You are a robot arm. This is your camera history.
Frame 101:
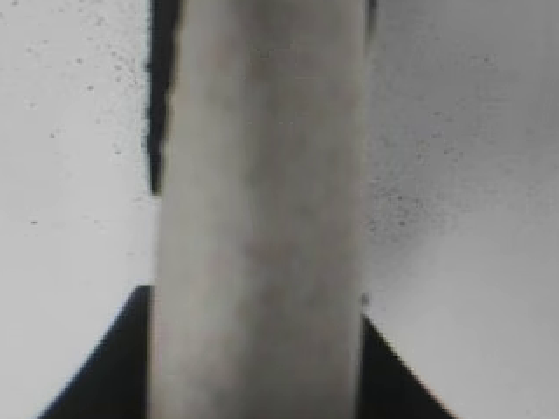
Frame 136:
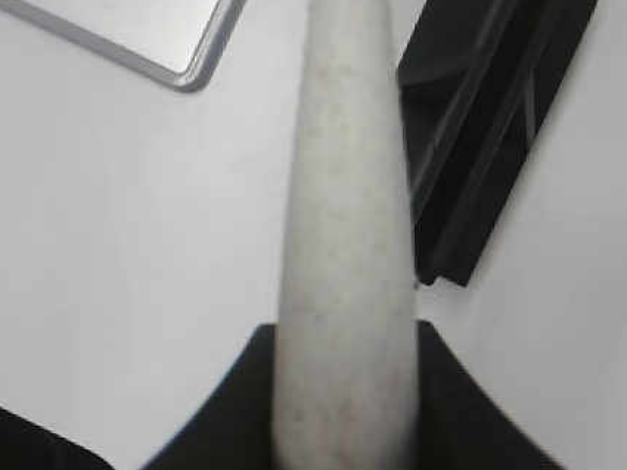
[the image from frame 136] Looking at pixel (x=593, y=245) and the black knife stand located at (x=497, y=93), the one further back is pixel (x=593, y=245).
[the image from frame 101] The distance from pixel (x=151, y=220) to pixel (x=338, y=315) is 0.15m.
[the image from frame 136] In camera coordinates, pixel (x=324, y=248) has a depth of 0.09m.
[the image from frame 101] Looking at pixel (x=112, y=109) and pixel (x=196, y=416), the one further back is pixel (x=112, y=109).
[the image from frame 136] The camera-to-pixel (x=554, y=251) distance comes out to 0.36m.
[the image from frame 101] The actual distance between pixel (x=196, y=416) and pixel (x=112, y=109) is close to 0.14m.
